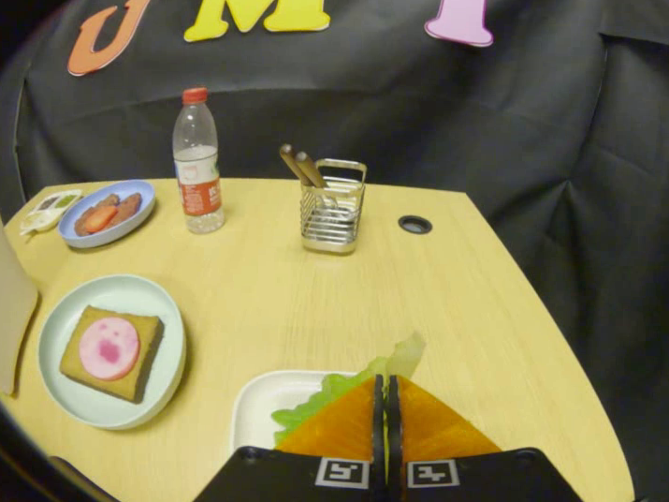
camera to the surface at x=171, y=103 distance pls
Measure in centimetres.
about 58.7 centimeters
Would the small white rectangular tray seen at x=260, y=407 be more than 30 centimeters from the camera in this shot?
no
Could you check which is nearer to the camera, the surface at x=526, y=64 or the pale wood table seen at x=316, y=300?
the pale wood table seen at x=316, y=300
Can you tell how far the surface at x=348, y=208 is from the camera? Measure in centimetres.
about 42.8 centimeters
The surface at x=350, y=243 is it farther from camera than the surface at x=516, y=110?
no
What's the length of the vector from the small white rectangular tray seen at x=260, y=407 to the pale wood table seen at x=316, y=300? Measure in centimetres.
about 16.1 centimeters
Need the closer of the surface at x=221, y=256 and the surface at x=573, y=308 to the camera.
the surface at x=221, y=256
How far is the surface at x=516, y=110 to the surface at x=221, y=256? Measure in centimetres.
about 74.6 centimeters
